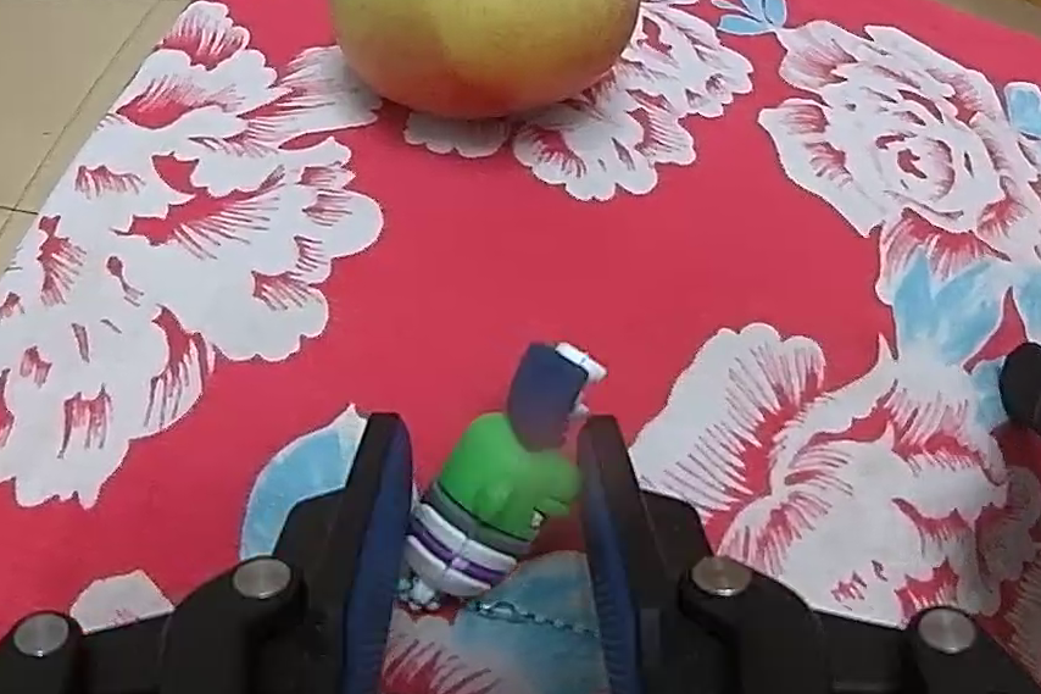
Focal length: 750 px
Question: Determine the physical width of the green figurine. In mm, please. Tell me briefly.
Answer: Around 21 mm across.

